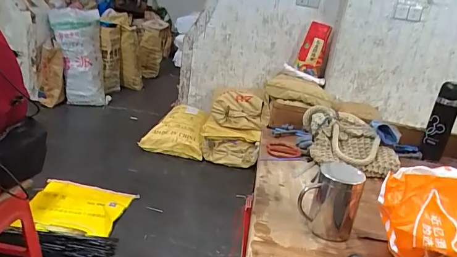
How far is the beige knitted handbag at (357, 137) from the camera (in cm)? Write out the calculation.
Endpoints: (303, 128), (397, 154)
True size ≈ 26.2 cm
Size in pixels = sqrt((397 - 303)^2 + (154 - 128)^2) = 98 px
Focal length ≈ 360 px
Depth = focal length * true size / size in pixels = 360 * 26.2 / 98 = 96.2 cm
